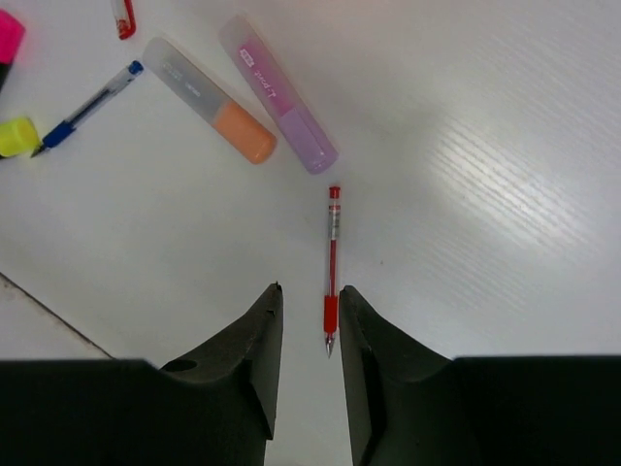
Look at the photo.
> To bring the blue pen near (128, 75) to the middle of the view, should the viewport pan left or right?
left
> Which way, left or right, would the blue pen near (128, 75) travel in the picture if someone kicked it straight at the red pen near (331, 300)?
right
